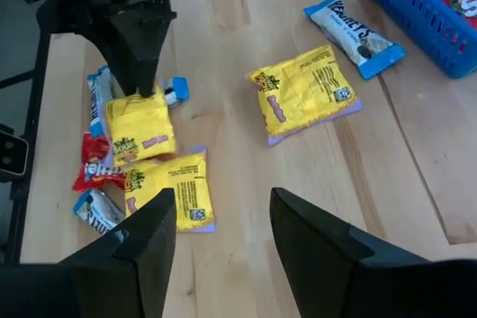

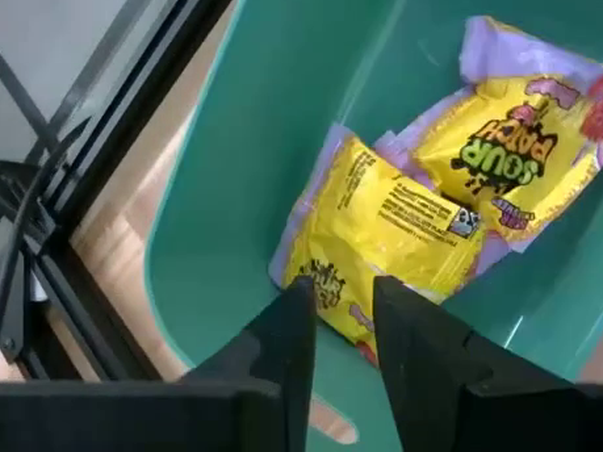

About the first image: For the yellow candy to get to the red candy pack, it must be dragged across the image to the left.
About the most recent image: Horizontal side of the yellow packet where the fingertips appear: left
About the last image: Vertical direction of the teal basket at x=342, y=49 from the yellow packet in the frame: up
